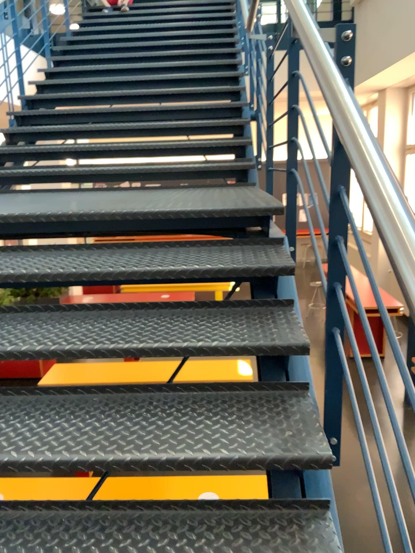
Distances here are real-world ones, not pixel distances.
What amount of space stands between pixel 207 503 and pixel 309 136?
1198 millimetres

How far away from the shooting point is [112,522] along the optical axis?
3.75 ft

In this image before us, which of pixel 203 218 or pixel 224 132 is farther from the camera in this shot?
pixel 224 132

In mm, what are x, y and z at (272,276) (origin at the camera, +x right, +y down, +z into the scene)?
(244, 23, 1725)

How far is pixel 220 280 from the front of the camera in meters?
1.76

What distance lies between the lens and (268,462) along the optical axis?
111cm

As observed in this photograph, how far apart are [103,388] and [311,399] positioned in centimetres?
64

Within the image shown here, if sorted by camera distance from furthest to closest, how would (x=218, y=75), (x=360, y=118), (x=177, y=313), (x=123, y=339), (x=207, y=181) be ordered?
1. (x=218, y=75)
2. (x=207, y=181)
3. (x=177, y=313)
4. (x=123, y=339)
5. (x=360, y=118)

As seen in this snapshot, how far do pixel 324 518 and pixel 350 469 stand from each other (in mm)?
3111

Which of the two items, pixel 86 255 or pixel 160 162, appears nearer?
pixel 86 255

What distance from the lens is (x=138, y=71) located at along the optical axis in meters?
4.95

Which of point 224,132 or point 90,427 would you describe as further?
point 224,132

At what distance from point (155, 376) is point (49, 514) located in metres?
0.49

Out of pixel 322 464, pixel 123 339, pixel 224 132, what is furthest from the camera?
pixel 224 132

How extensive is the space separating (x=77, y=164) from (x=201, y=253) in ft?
7.14

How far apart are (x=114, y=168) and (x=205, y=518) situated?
2.76 metres

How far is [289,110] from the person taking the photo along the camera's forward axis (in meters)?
2.10

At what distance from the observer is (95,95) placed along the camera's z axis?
14.8ft

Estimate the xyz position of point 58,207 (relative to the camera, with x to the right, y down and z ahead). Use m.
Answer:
(-0.64, -0.27, 2.01)

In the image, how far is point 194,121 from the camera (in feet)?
13.1

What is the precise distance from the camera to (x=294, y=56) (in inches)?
77.9

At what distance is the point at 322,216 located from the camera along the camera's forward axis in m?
1.42

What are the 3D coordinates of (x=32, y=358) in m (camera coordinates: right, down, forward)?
(-0.53, 0.27, 1.41)
